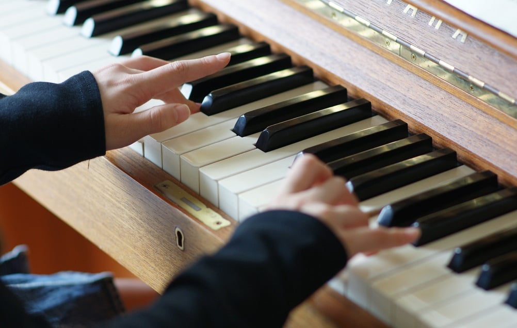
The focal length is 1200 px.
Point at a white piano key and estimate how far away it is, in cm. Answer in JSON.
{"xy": [269, 157], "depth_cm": 84.9}
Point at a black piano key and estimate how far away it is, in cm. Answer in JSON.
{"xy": [437, 199], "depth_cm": 79.2}
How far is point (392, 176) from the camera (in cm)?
81.3
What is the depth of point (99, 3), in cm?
107.5
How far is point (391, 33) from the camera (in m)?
0.87
